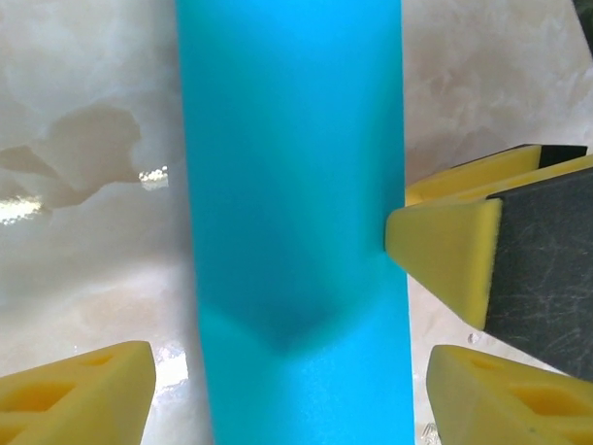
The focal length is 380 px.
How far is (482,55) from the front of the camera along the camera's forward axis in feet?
0.629

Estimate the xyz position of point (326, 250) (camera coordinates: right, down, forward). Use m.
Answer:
(0.009, 0.009, 0.120)

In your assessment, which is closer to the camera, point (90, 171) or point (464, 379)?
point (464, 379)

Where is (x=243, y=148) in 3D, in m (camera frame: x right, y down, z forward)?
(-0.016, -0.022, 0.114)

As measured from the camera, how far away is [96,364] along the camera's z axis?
0.254 ft

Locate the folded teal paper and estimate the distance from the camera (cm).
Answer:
(295, 180), 11.5 cm

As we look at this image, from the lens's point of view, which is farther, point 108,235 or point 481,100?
point 481,100

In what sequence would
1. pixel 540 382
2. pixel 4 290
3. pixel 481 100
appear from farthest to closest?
1. pixel 481 100
2. pixel 4 290
3. pixel 540 382

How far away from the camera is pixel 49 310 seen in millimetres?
116

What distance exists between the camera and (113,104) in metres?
0.117

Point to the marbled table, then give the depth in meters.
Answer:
[73, 102], 0.112 meters

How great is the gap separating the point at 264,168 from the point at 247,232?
2.0cm

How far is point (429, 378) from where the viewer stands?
9.5 cm

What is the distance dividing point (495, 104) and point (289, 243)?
151 mm

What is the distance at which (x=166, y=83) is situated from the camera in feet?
0.405

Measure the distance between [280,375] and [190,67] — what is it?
0.100 m

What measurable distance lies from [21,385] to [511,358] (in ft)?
0.835

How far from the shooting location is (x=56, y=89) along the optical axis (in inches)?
4.30

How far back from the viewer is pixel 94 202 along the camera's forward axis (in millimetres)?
118
